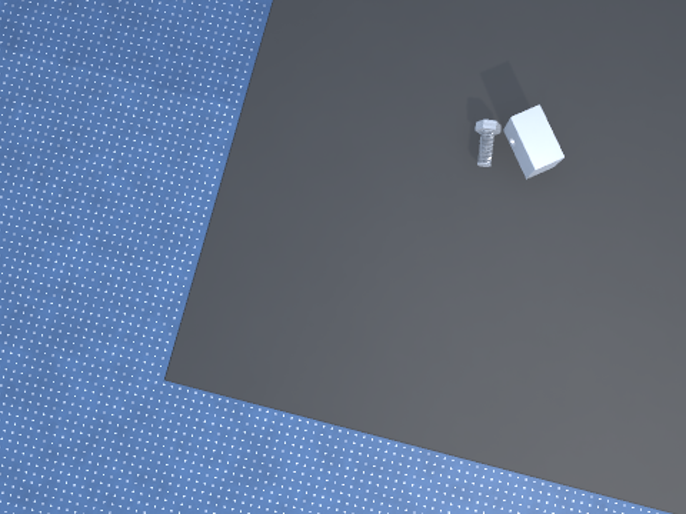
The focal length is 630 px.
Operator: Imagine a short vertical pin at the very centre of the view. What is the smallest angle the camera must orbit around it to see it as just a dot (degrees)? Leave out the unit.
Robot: 7
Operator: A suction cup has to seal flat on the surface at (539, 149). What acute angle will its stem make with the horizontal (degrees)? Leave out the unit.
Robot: 90
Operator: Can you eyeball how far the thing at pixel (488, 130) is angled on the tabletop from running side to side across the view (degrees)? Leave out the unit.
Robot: 83
